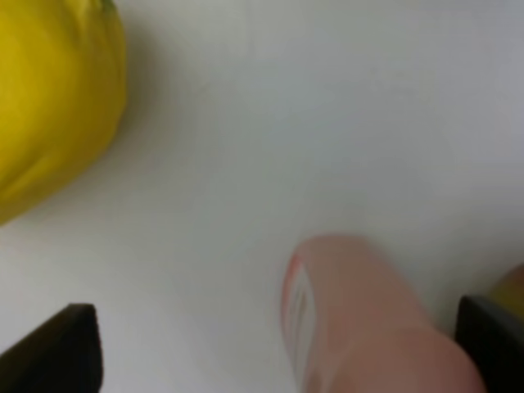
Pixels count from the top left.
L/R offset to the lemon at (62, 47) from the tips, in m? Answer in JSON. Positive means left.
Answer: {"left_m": 0.048}
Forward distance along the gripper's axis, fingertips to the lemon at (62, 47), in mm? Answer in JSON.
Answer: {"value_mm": 15}
